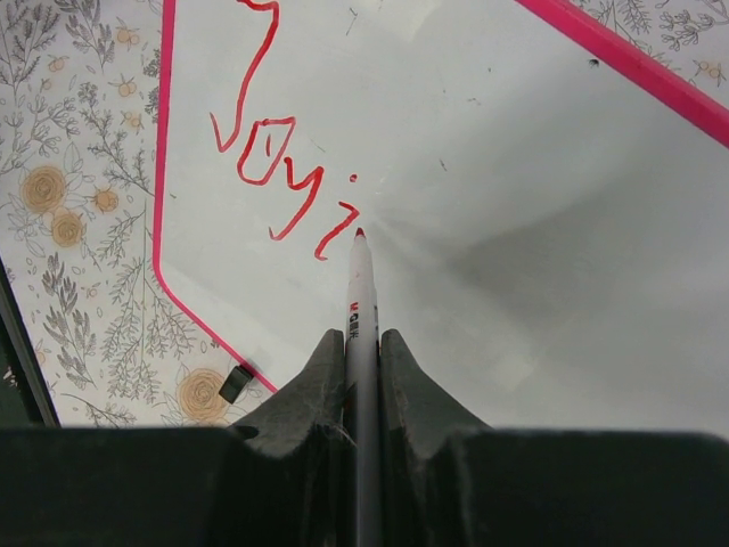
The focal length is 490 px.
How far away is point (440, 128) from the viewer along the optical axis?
0.164 metres

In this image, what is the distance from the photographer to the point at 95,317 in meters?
0.382

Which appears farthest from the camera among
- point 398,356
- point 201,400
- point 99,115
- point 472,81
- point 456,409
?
point 99,115

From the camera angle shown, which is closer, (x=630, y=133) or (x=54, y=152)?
(x=630, y=133)

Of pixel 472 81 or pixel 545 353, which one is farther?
pixel 545 353

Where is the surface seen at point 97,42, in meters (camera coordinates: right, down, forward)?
(-0.222, -0.192, 0.409)

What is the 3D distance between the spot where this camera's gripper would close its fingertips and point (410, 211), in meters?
0.064

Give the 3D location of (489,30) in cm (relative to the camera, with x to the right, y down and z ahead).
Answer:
(3.5, -6.9, 13.9)

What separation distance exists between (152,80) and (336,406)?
0.397 meters

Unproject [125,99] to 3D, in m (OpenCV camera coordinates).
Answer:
(-0.194, -0.141, 0.400)

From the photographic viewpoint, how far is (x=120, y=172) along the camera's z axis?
393 mm

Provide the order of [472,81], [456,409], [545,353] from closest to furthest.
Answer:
[456,409] → [472,81] → [545,353]

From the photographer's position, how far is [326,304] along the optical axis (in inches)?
9.97

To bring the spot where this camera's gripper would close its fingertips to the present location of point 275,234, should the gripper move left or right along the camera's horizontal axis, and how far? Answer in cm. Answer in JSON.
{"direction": "left", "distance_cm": 4.4}

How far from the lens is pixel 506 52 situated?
140 millimetres

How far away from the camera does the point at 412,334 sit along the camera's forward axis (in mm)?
228

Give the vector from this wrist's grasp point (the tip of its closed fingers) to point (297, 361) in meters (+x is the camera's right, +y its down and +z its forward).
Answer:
(-0.040, 0.033, 0.147)

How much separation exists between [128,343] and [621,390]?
33.9 cm

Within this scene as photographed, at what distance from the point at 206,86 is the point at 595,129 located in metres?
0.160

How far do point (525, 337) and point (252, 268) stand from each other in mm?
152

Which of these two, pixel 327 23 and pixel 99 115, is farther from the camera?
pixel 99 115

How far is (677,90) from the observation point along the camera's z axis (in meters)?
0.123

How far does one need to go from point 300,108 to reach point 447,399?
0.142 m

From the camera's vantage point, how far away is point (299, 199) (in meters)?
0.223

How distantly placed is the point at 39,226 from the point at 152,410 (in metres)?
0.178

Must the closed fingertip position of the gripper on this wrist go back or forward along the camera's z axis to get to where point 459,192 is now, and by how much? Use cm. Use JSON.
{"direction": "forward", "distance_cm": 2.5}

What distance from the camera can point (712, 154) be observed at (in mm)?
125
